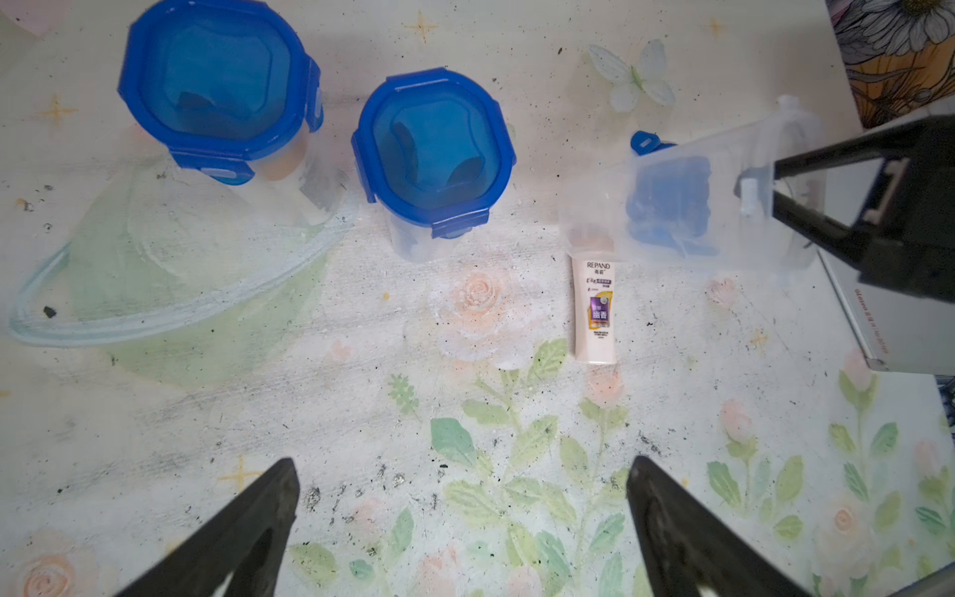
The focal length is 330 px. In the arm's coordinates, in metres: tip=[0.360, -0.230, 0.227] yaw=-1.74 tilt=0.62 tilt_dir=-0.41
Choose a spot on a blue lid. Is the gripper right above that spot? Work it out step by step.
Blue lid: pixel (432, 148)
Where the gripper would land: (427, 381)
Offset right in the image ≈ -0.007 m
Offset up in the image ≈ 0.134 m
Image right, in the arm's axes = (cos(yaw), sin(yaw)) = (cos(-1.74), sin(-1.74)) = (-0.168, -0.986)
Image up, in the arm's axes = (-sin(yaw), cos(yaw)) = (0.986, -0.168)
Move = offset right × image right + offset up × image up = -0.007 × (-0.168, -0.986) + 0.134 × (0.986, -0.168) = (0.133, -0.016) m
New position = tip + move = (0.360, -0.230) + (0.133, -0.016) = (0.493, -0.246) m
Distance to move = √(0.133² + (-0.016)²) = 0.134 m
Lined up (within 0.02 m)? 0.134 ≥ 0.02, so no
